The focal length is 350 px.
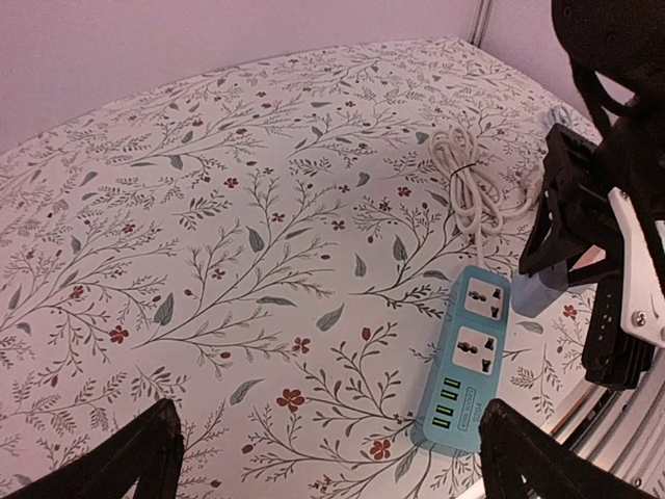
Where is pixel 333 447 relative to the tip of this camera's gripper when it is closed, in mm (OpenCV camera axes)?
(2, 95, 136)

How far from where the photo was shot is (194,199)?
37.3 cm

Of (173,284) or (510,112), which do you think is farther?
(510,112)

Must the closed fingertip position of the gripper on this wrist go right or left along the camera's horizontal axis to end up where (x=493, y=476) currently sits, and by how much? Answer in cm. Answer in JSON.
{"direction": "right", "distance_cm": 4.7}

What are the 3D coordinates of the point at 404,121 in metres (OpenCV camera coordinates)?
(0.110, -0.180, 0.490)

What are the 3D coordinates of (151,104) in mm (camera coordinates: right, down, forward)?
(-296, -232, 505)

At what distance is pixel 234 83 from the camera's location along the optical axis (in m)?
0.545

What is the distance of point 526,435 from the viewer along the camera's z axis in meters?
0.069

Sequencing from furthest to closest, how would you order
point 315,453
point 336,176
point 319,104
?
point 319,104 > point 336,176 > point 315,453

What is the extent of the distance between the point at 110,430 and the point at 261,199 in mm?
273

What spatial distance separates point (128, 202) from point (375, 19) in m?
0.621

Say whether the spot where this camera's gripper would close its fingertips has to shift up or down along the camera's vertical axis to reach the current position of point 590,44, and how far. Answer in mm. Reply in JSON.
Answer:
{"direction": "up", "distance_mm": 121}

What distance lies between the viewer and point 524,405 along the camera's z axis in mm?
247

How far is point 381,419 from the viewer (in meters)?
0.243

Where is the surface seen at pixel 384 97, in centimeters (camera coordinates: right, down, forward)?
(8.9, -23.7, 53.3)

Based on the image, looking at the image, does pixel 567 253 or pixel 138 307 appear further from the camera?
pixel 138 307

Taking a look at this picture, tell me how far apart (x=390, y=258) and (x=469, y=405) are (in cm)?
15.9

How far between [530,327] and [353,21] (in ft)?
2.164

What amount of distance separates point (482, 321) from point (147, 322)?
0.286m

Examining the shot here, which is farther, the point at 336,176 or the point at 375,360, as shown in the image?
the point at 336,176

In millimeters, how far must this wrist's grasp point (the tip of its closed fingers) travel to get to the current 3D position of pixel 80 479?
68

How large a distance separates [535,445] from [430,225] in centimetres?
31.5

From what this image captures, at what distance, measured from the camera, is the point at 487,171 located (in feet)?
1.414

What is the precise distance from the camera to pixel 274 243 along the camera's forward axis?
341mm

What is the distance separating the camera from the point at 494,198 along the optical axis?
15.69 inches

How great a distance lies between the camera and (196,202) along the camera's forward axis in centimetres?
37.1

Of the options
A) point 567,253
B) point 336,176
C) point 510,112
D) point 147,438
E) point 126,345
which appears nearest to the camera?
point 147,438
